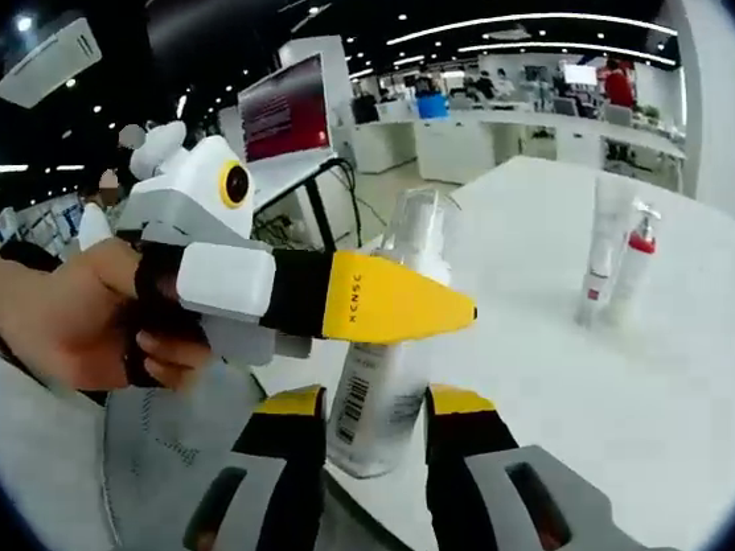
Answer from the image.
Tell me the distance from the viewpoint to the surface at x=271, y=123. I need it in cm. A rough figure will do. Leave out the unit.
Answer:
59
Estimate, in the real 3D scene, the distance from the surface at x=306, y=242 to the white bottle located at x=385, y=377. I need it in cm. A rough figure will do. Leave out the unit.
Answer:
209
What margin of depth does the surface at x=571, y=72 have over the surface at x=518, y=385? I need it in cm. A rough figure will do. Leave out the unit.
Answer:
237
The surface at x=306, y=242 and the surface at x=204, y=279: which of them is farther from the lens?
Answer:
surface at x=306, y=242
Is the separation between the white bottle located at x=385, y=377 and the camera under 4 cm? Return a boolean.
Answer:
False
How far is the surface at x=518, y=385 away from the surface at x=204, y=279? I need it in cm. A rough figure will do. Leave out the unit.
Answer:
30
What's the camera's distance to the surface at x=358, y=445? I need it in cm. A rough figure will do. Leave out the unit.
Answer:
9
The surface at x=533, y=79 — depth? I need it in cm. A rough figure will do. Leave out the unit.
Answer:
362
